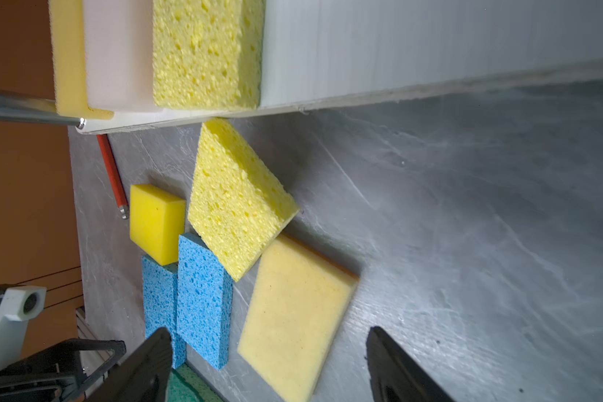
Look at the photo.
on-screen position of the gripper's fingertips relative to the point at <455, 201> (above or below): Below.
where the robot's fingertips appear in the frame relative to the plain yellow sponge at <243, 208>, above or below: Below.
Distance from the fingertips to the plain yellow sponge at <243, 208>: 7.8 centimeters.
